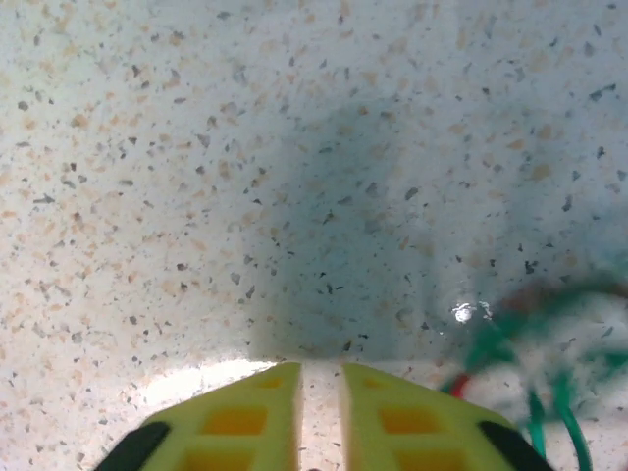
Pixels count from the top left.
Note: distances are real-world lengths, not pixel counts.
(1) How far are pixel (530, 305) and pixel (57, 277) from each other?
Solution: Roughly 0.123 meters
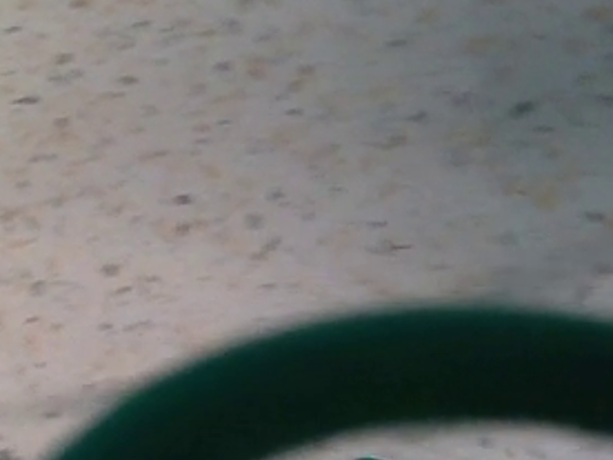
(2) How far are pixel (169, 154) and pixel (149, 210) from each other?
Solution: Roughly 0.011 meters
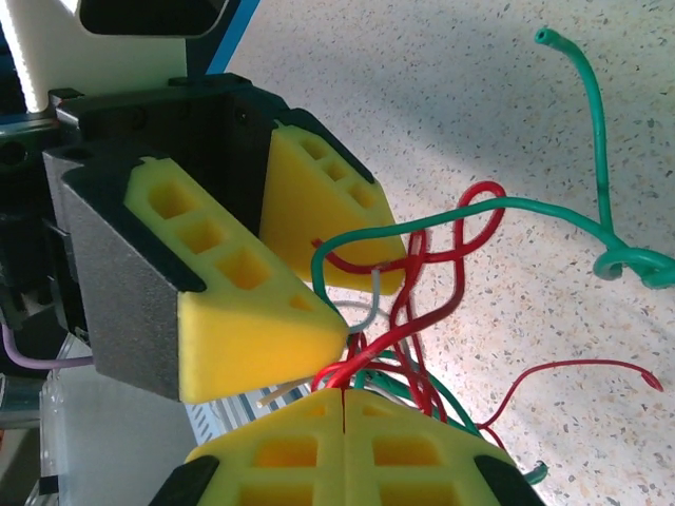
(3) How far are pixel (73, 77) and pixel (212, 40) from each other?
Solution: Roughly 0.606 meters
